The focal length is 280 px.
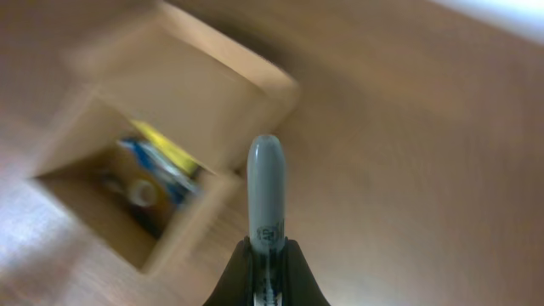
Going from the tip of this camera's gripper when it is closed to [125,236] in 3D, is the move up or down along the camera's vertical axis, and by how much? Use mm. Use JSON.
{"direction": "down", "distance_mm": 67}

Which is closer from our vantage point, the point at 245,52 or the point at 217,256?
the point at 245,52

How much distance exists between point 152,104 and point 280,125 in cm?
16.4

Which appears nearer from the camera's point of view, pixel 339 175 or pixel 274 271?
pixel 274 271

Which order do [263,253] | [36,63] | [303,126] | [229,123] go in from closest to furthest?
[263,253], [229,123], [303,126], [36,63]

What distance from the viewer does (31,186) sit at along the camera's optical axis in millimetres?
435

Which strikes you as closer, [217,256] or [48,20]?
[217,256]

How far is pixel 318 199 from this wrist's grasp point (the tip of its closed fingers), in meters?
0.282

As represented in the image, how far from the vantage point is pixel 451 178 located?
1.134 feet

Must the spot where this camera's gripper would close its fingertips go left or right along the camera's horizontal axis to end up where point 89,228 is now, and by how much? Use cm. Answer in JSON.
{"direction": "left", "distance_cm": 19.9}

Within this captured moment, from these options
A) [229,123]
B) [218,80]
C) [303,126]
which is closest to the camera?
[229,123]

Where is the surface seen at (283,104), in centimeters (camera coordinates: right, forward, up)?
(1.9, 38.0, 6.6)

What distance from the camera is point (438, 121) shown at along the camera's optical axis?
354 mm

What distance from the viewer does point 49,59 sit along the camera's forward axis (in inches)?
17.71

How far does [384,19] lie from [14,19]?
599mm

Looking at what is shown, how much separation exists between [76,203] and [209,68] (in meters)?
0.231

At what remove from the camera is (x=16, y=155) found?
443mm

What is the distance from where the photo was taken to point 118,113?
37.9cm

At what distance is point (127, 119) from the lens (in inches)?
15.76

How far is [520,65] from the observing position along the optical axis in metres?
0.345

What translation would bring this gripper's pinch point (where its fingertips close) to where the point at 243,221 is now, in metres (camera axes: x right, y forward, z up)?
(-0.036, 0.285, -0.061)

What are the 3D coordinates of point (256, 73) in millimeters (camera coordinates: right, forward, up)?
(-17, 348, 99)

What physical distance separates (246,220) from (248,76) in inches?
7.61

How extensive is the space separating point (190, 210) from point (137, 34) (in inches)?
8.99

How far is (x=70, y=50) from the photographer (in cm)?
44.5

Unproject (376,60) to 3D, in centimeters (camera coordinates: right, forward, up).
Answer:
(14.5, 37.1, 12.3)

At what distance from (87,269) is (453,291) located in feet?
1.655
